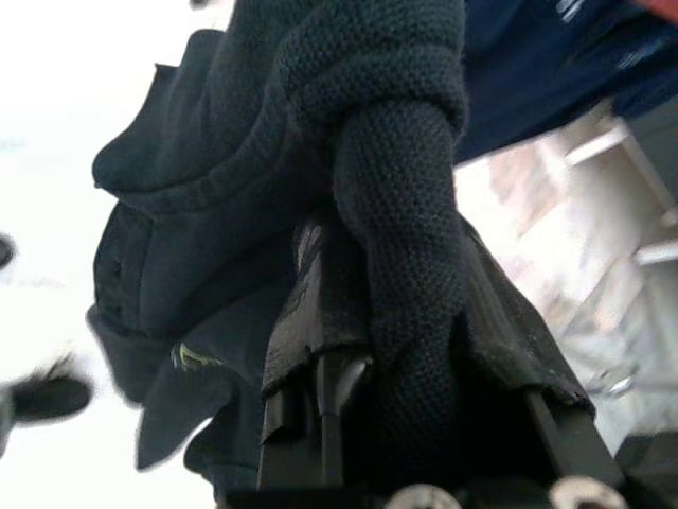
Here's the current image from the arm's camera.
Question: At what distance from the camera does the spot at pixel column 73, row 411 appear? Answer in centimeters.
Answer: Maybe 63.1 centimeters.

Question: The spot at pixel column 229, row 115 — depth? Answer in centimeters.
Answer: Looks like 9.8 centimeters.

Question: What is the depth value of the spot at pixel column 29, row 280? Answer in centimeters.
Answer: Roughly 67.1 centimeters from the viewpoint.

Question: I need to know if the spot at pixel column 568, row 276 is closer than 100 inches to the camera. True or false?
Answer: True.

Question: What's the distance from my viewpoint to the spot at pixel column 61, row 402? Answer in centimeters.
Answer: 61.7 centimeters from the camera.

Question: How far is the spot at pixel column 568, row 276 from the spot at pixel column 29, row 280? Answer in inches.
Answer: Around 45.5 inches, point to point.

